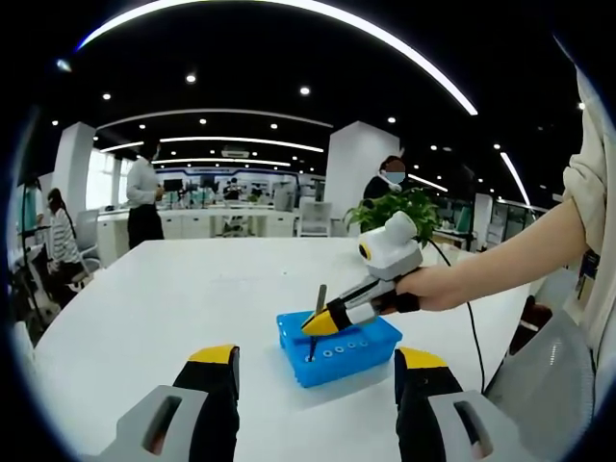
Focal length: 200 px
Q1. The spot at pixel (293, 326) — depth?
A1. 314 millimeters

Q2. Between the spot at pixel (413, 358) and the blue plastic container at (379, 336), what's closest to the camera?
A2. the spot at pixel (413, 358)

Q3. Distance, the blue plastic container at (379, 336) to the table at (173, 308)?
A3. 420 millimeters

